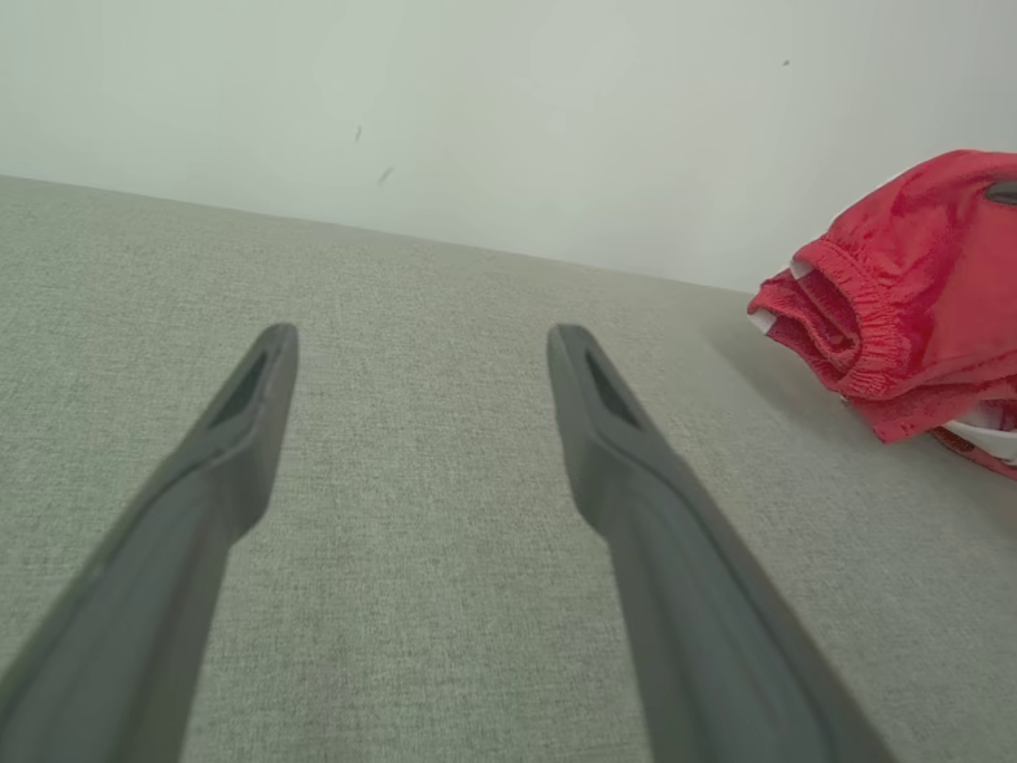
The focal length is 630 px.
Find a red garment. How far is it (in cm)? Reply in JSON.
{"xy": [948, 293], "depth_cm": 32.7}
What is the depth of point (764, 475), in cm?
32.2
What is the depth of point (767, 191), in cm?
67.9
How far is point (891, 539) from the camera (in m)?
0.307
